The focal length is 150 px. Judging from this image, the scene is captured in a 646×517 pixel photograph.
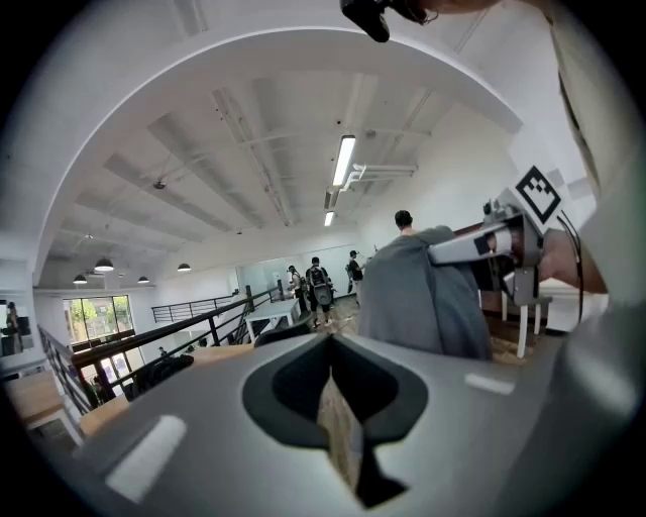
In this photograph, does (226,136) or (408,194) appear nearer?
(226,136)

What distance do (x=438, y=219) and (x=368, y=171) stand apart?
1.545 meters

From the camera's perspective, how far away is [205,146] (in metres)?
1.781

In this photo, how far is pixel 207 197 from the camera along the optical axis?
3204mm

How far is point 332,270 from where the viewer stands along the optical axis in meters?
5.913

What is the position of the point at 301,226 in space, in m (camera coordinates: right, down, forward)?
(-1.042, -1.273, 5.947)

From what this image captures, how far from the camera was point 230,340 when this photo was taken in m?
3.696

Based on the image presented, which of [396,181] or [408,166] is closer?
[408,166]

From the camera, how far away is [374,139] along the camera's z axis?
89.30 inches

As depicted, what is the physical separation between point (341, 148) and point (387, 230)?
9.565ft

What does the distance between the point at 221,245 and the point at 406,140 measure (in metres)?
6.797

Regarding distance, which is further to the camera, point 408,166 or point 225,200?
point 225,200

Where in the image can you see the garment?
(414, 294)

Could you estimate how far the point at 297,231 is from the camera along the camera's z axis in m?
5.912

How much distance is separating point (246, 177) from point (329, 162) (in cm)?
185.4

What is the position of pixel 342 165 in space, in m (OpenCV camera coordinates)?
(0.251, -1.544, 2.277)

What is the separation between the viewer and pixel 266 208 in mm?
4652

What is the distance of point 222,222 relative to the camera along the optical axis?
4870mm
